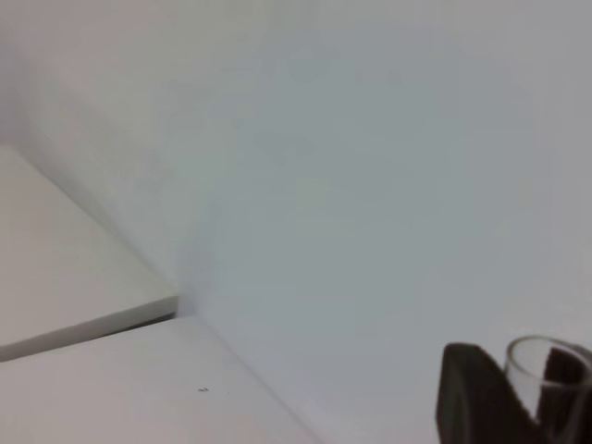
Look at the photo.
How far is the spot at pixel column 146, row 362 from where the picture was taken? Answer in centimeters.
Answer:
Approximately 65.4 centimeters.
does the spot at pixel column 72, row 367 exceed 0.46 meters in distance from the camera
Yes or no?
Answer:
Yes.
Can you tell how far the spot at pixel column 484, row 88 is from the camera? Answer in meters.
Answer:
Approximately 0.417 meters.
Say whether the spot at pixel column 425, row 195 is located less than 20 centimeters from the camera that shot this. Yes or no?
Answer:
No.
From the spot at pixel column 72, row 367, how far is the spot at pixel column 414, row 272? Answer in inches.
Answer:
Approximately 15.1 inches.
